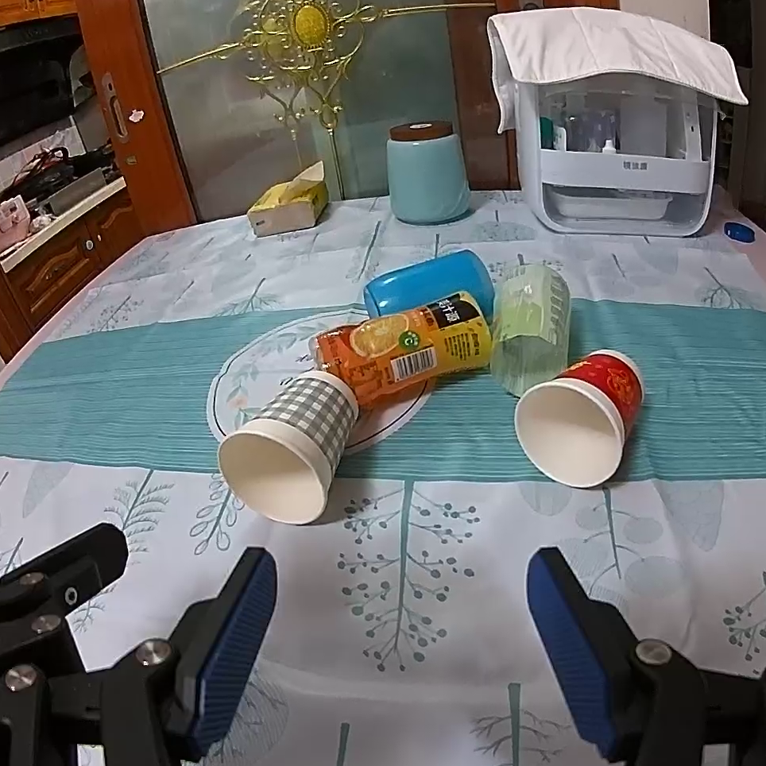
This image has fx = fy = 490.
### Checking: how far is the orange juice bottle from my camera right now?
about 33.4 centimetres

### how big is the orange juice bottle lengthwise
about 11.6 centimetres

### Looking at the picture, what's the actual width of the orange juice bottle?
about 5.3 centimetres

### Depth estimate for the light blue canister at x=428, y=187, please.
about 58.8 centimetres

